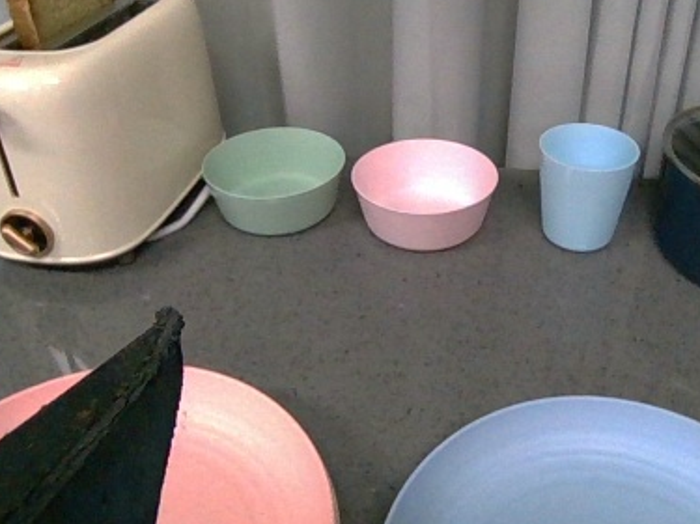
how much do i slide the jaws over and up or down so they're lined up on the blue plate @ (626, 523) 96 mm to the right, then 271 mm down
how much do i slide the jaws over and up or down so they're lined up on the pink plate @ (245, 487) 98 mm to the left, then 258 mm down
How far ahead of the fingertips is the blue plate @ (626, 523), measured along the gripper's pointing direction? approx. 162 mm
By how much should the gripper move forward to bring its tips level with the pink plate @ (245, 487)? approx. 173 mm
